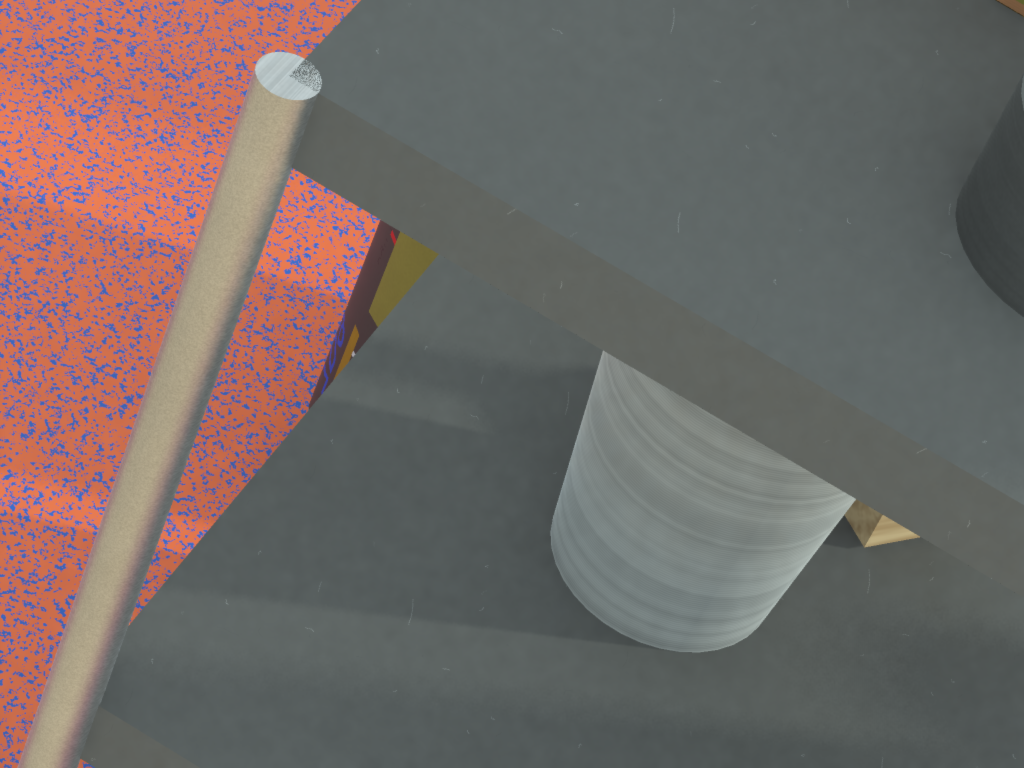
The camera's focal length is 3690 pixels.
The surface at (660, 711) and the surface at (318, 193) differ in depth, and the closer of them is the surface at (660, 711).
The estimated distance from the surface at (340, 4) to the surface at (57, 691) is 50 cm.
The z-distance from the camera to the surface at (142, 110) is 113 cm.
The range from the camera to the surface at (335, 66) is 62 cm.
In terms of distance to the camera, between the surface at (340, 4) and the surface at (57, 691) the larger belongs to the surface at (340, 4).
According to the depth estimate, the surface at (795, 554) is 77 cm from the camera.
